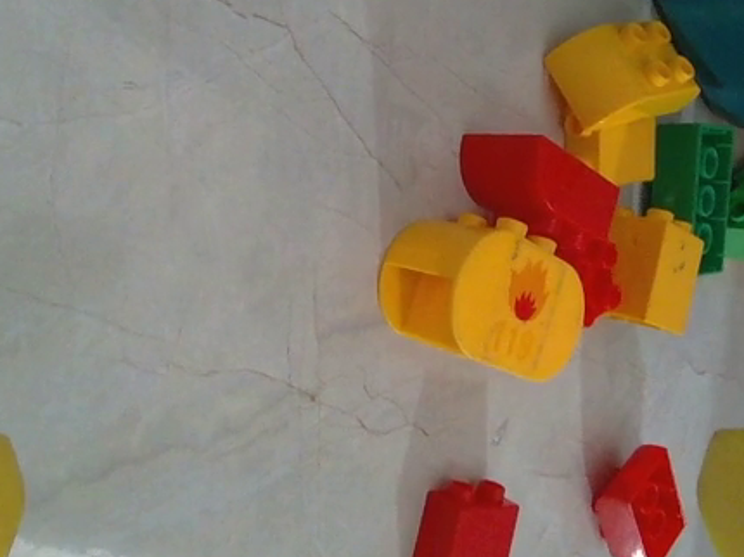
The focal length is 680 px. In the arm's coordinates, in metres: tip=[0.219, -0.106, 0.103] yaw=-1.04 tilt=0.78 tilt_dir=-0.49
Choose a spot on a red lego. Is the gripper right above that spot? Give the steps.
Red lego: pixel (469, 521)
Going straight down, the gripper lands at: (118, 342)
Error right in the image ≈ 0.107 m
Error up in the image ≈ -0.075 m
Image right, in the arm's axes = (cos(yaw), sin(yaw)) = (cos(-1.04), sin(-1.04)) = (0.506, -0.862)
Image up, in the arm's axes = (-sin(yaw), cos(yaw)) = (0.862, 0.506)
Move = error right * image right + error up * image up = 0.107 * (0.506, -0.862) + (-0.075) * (0.862, 0.506) = (-0.011, -0.130) m
Goal = tip + move = (0.219, -0.106) + (-0.011, -0.130) = (0.208, -0.236) m
Distance to move = sqrt((-0.011)^2 + (-0.130)^2) = 0.130 m
Lined up (within 0.02 m)? 0.130 >= 0.02, so no
